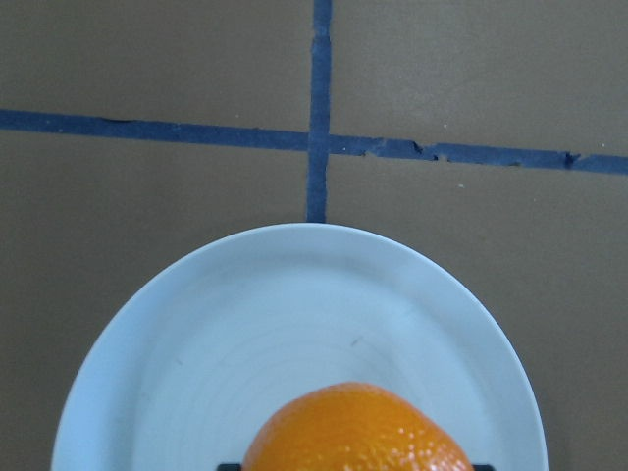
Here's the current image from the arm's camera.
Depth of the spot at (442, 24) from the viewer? approximately 9.4 inches
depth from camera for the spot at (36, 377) approximately 7.7 inches
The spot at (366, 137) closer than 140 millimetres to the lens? no
